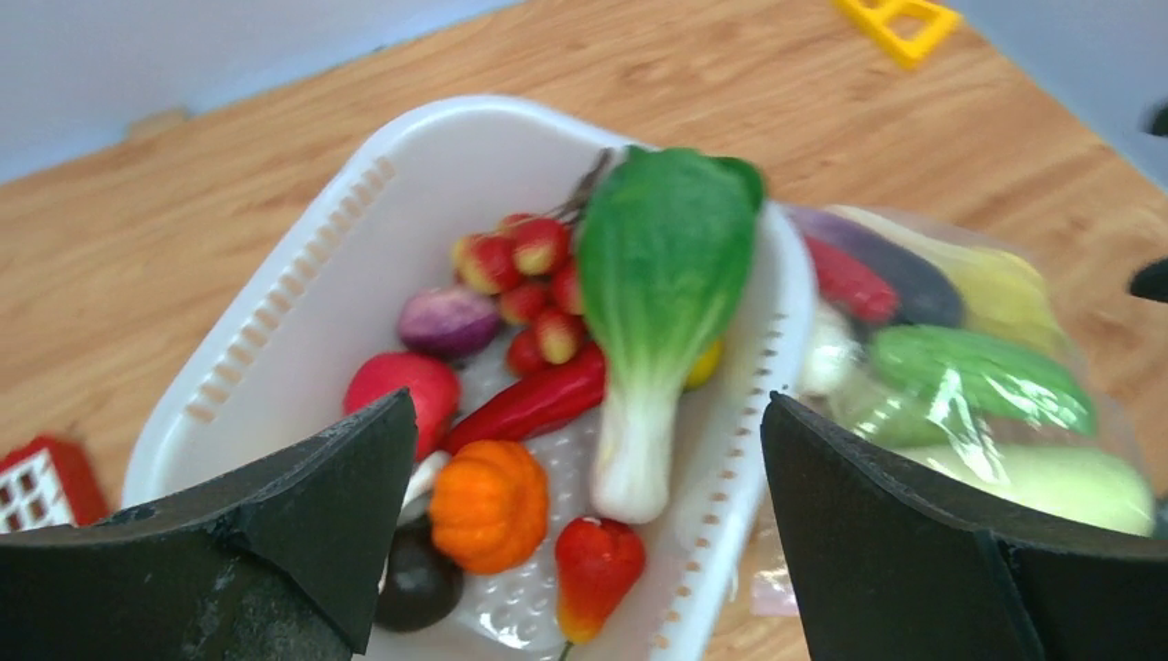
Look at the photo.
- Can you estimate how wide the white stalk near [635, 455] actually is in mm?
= 48
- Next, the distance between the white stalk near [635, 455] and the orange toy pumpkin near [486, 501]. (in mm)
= 95
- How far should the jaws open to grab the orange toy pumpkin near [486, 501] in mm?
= 75
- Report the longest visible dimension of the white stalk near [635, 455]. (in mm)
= 90
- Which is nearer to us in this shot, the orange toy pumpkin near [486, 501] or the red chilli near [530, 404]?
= orange toy pumpkin
